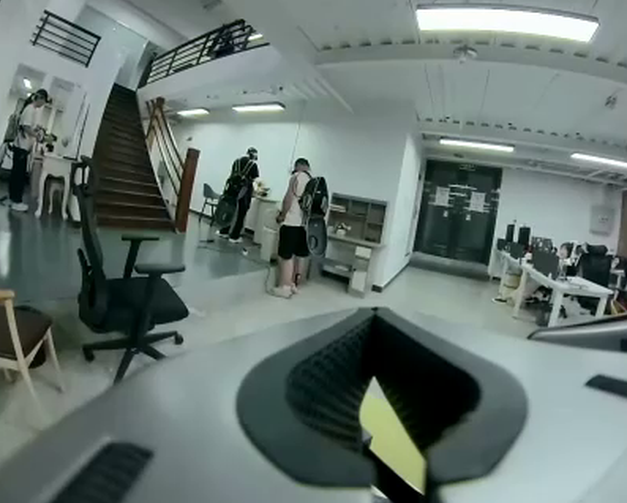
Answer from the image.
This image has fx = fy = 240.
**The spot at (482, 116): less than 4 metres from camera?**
Yes

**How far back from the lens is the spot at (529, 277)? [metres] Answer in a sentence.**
The depth is 2.59 metres.

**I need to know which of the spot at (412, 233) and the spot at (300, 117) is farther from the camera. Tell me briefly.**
the spot at (412, 233)

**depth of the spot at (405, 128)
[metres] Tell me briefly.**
About 2.75 metres from the camera.

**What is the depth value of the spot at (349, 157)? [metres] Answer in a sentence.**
The camera is 3.17 metres from the spot at (349, 157).

